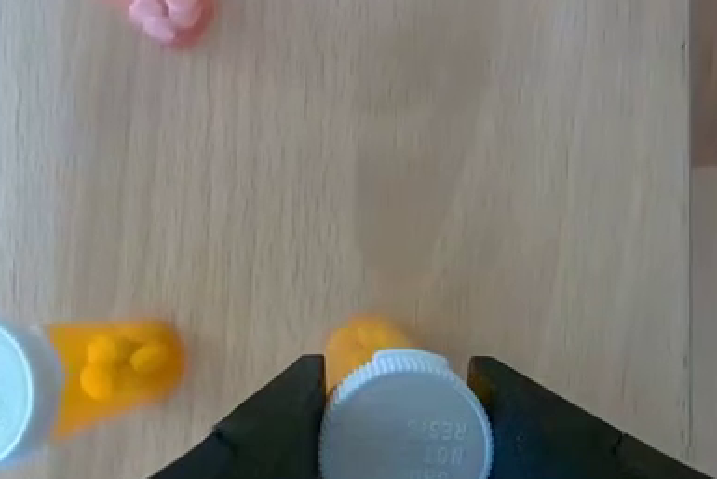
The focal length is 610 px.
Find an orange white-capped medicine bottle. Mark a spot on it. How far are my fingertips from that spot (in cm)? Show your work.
Where the fingertips would meet: at (407, 386), depth ≈ 11.0 cm
Orange white-capped medicine bottle: at (401, 440), depth ≈ 8.8 cm
Ahead = object depth - fingertip depth = 8.8 - 11.0 = -2.2 cm
Right of the fingertips ≈ -0.3 cm
Down from the fingertips ≈ 0.4 cm
Straight-line distance = √(ahead² + right² + down²) = √((-2.2)² + (-0.3)² + 0.4²) = 2.3 cm
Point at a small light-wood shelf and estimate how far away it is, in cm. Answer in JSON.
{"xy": [500, 146], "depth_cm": 14.4}
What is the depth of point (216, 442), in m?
0.071
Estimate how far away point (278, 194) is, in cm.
15.3
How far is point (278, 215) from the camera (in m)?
0.153
